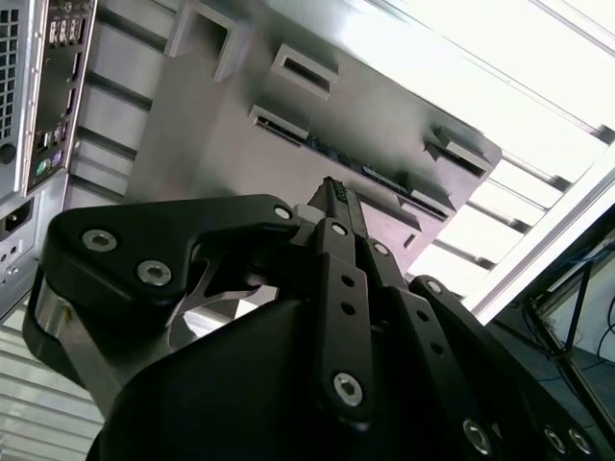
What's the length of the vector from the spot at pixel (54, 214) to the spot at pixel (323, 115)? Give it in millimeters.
213
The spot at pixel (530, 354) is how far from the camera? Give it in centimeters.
151.8
